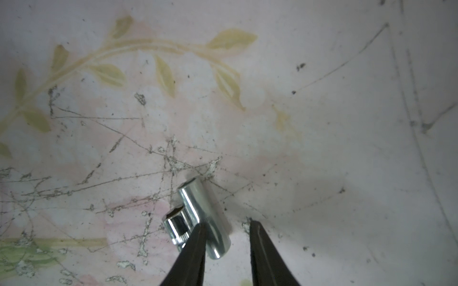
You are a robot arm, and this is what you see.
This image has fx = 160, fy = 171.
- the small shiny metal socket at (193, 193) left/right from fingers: left 0.021 meters
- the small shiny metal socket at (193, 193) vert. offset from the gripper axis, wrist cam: up 0.016 meters
